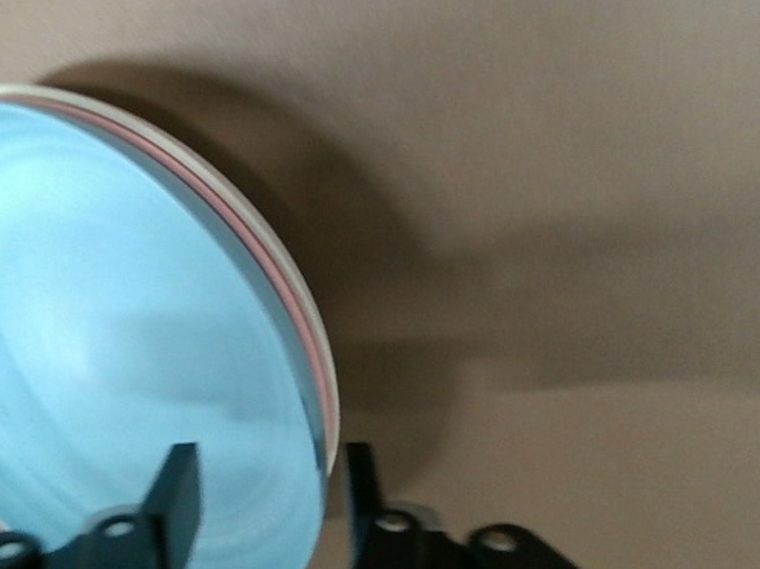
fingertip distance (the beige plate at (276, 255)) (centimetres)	6
